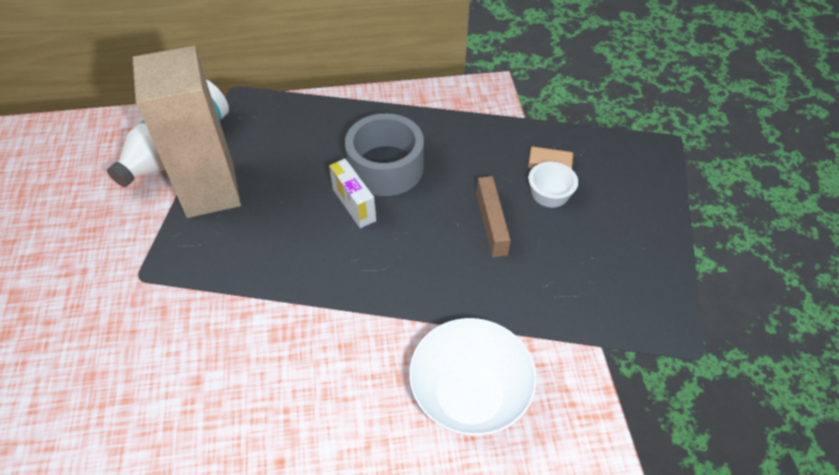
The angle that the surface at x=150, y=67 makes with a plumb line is 90°.
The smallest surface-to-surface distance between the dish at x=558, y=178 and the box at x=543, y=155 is 10 millimetres.
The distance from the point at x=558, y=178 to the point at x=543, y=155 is 39 millimetres.
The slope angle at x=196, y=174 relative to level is 90°.
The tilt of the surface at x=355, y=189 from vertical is 89°.
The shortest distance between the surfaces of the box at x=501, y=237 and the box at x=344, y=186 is 127 millimetres.
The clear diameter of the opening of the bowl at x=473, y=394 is 117 millimetres.
